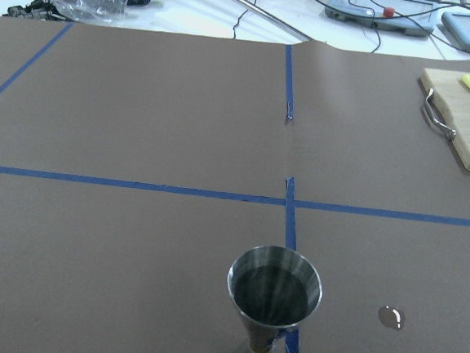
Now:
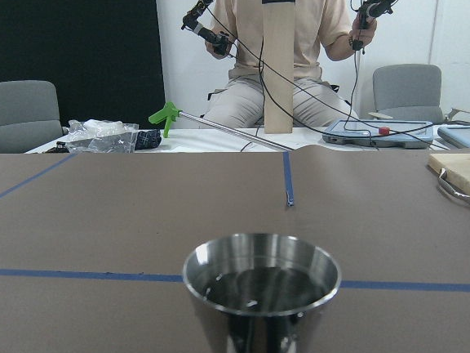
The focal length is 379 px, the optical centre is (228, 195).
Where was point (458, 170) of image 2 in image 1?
[445, 93]
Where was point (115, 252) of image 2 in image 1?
[138, 160]
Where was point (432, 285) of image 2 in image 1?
[393, 213]
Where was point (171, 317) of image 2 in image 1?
[194, 228]
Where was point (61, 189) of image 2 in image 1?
[69, 77]
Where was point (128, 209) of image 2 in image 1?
[141, 110]
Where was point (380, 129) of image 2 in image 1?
[385, 10]
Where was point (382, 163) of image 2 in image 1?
[378, 71]
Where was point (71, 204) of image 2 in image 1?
[84, 98]
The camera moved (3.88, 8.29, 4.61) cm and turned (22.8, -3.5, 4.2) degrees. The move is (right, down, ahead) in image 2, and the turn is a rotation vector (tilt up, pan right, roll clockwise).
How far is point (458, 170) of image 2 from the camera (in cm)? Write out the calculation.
Same point in image 1: (445, 93)
Lens distortion: small
Without the rotation = (445, 93) rotated by (-22.8, 3.5, -4.2) degrees = (466, 229)
Disparity in y = 229 - 170 = 59 px
Pixels from centre = 229 - 195 = 34 px
Depth = (focal length * move down - pixels from centre * move ahead) / disparity = (379 * 8.29 - 34 * 4.61) / 59 = (3141.91 - 156.74) / 59 = 2985.17 / 59 = 50.6 cm
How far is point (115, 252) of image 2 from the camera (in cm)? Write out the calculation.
Same point in image 1: (138, 160)
Lens distortion: small
Without the rotation = (138, 160) rotated by (-22.8, 3.5, -4.2) degrees = (162, 320)
Disparity in y = 320 - 252 = 68 px
Pixels from centre = 320 - 195 = 125 px
Depth = (focal length * move down - pixels from centre * move ahead) / disparity = (379 * 8.29 - 125 * 4.61) / 68 = (3141.91 - 576.25) / 68 = 2565.66 / 68 = 37.7 cm
